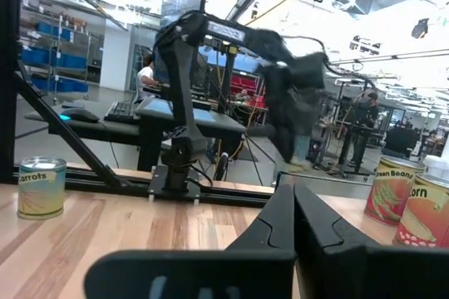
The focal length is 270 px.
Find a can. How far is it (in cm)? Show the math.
Position in the image: (41, 169)
Opposite edges: (39, 220), (43, 157)
Size in the image = √((43 − 39)² + (220 − 157)²) = 63 px
Physical size ≈ 11.6 cm
Depth = focal length × physical size ÷ size in the image = 270 × 11.6 ÷ 63 = 49.7 cm
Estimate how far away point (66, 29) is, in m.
4.517
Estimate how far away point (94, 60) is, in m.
4.731
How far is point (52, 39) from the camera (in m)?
4.488
